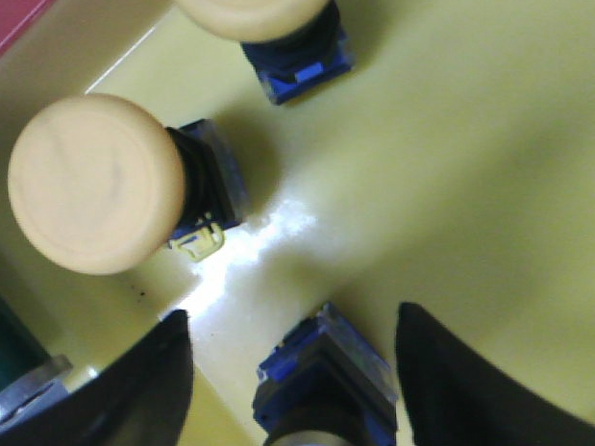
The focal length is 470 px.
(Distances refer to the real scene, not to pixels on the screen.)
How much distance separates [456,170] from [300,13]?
0.09m

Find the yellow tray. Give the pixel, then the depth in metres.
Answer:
[468, 186], 0.164 metres

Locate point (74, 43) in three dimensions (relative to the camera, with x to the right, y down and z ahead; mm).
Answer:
(-75, -61, 159)

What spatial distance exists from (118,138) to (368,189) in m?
0.09

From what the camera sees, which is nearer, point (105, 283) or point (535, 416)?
point (535, 416)

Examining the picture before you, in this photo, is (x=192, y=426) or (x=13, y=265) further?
(x=192, y=426)

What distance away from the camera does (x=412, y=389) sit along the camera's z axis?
0.11 meters

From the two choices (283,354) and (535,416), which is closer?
(535,416)

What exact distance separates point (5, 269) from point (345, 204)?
0.11m

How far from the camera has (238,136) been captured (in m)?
0.17

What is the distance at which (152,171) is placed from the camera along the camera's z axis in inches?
3.91

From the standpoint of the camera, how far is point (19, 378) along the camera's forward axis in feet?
0.39

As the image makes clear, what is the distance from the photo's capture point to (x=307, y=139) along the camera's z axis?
0.17m

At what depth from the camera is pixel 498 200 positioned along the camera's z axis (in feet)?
0.54

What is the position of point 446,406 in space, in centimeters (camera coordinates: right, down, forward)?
(2.9, 3.5, 9.3)

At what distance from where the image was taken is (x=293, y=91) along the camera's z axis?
0.15 meters

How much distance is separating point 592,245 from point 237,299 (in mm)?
123

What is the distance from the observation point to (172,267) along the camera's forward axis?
178 millimetres
